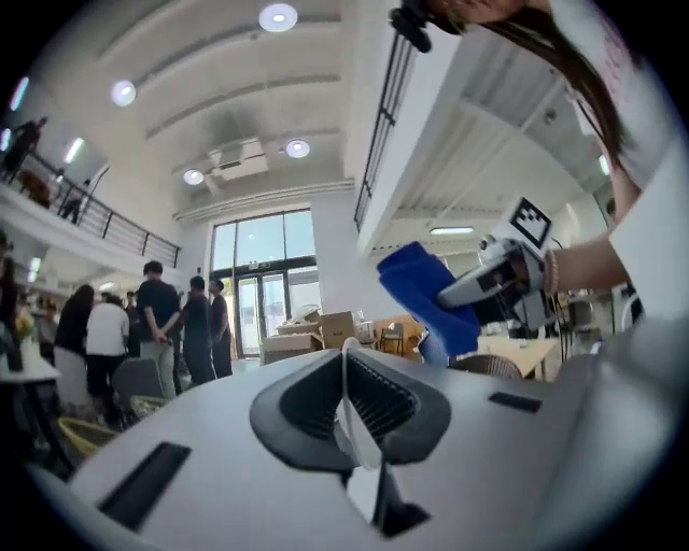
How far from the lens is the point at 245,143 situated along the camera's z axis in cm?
303.5

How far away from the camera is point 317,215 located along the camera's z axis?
479.6 centimetres

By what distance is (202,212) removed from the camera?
4234 mm

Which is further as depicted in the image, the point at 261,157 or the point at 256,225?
the point at 256,225

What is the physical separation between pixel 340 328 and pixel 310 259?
2595mm

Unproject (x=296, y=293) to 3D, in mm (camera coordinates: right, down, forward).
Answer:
(-1317, 572, 4498)

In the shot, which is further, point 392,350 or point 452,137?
point 392,350

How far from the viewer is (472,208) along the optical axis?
109.72 inches

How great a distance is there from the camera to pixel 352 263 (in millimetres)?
4487

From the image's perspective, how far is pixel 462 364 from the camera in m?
0.753

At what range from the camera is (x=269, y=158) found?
166.99 inches

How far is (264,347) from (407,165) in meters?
3.174

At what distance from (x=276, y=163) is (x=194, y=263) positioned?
413.6 centimetres

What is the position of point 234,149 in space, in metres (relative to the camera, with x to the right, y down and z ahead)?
(-2.746, -3.138, 3.057)

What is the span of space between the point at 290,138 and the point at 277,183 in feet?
4.678

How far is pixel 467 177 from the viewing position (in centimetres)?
189.7

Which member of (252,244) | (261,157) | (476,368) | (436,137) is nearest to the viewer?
(476,368)
